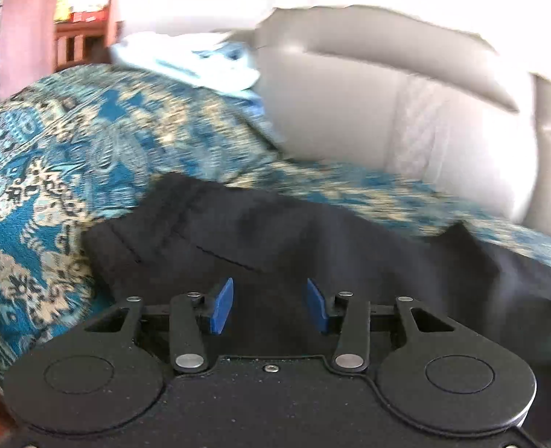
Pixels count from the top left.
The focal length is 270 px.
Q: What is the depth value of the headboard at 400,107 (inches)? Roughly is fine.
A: 17 inches
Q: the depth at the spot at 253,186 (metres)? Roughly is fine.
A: 0.40 metres
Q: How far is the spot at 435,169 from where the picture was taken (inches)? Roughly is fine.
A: 18 inches
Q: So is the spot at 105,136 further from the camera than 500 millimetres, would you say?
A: no
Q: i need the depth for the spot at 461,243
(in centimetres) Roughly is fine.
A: 25 centimetres
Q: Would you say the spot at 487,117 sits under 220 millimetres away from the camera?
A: no
